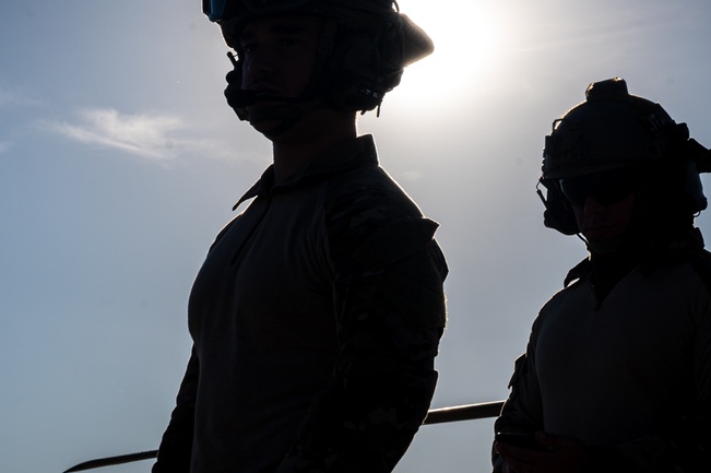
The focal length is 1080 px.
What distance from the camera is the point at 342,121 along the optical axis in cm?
360

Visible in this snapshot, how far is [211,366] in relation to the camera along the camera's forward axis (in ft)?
10.8

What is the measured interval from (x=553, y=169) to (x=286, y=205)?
75.8 inches

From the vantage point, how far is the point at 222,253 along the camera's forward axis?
3.52m

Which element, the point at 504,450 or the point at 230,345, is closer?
the point at 230,345

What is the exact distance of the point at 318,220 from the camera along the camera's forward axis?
3155 mm

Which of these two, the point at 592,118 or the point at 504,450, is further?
the point at 592,118

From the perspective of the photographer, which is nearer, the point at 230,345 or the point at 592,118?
the point at 230,345

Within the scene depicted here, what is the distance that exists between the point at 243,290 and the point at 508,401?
2080 millimetres

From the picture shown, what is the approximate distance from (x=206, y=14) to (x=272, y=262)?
1.20 meters

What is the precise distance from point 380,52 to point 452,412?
9.53 feet

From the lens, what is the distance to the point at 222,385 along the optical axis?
10.5 ft

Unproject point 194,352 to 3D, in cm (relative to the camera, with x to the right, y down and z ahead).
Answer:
(-55, 40, 376)

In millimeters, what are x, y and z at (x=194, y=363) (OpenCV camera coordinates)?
(-561, 443, 3806)

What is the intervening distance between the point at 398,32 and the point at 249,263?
112 cm

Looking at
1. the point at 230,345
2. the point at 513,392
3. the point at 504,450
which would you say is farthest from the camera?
the point at 513,392

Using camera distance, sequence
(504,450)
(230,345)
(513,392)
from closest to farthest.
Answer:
(230,345) → (504,450) → (513,392)

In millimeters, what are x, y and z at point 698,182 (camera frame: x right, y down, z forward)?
(1518, -237, 4761)

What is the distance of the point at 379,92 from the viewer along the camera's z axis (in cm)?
369

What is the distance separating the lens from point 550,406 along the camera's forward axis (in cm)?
449

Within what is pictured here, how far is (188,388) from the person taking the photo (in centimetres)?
381

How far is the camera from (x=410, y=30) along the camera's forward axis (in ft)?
13.0

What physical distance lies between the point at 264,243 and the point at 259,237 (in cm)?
8
